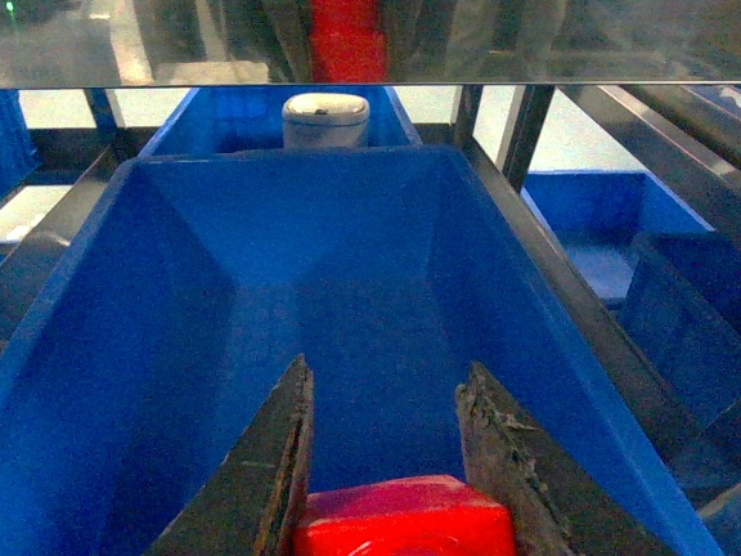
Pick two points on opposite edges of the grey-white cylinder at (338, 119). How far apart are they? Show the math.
Actual size ≈ 13.3 cm
Edges: (283, 121), (368, 119)
Size in the image = √((368 - 283)² + (121 - 119)²) = 85 px
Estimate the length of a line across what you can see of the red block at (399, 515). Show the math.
Actual size ≈ 3.1 cm
Edges: (302, 515), (510, 515)
Size in the image = 510 - 302 = 208 px
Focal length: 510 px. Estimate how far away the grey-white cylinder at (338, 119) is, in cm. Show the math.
Depth = focal length · actual size / size in the image = 510 · 13.3 / 85 = 79.8 cm
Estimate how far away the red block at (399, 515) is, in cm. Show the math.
Depth = focal length · actual size / size in the image = 510 · 3.1 / 208 = 7.6 cm
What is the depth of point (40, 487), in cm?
31.2
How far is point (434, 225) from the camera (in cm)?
60.5
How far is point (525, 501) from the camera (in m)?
0.069
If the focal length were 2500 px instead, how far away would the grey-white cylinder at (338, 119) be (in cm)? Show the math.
Depth = focal length · actual size / size in the image = 2500 · 13.3 / 85 = 391.2 cm
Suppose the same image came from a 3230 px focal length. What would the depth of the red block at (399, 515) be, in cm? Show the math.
Depth = focal length · actual size / size in the image = 3230 · 3.1 / 208 = 48.1 cm
